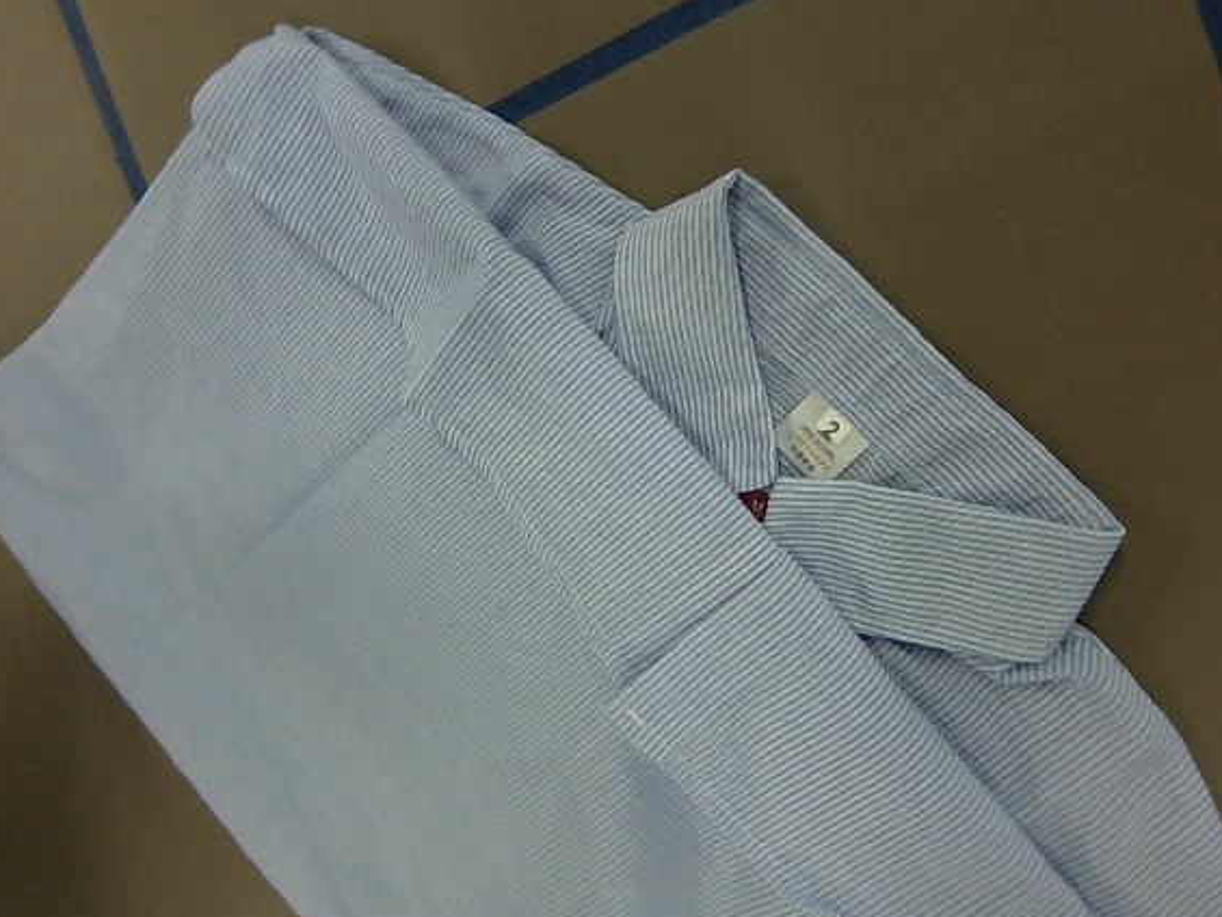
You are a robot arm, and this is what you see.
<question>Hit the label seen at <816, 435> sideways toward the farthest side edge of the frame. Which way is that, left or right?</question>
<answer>Left</answer>
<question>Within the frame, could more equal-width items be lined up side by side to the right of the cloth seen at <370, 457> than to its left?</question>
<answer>Yes</answer>
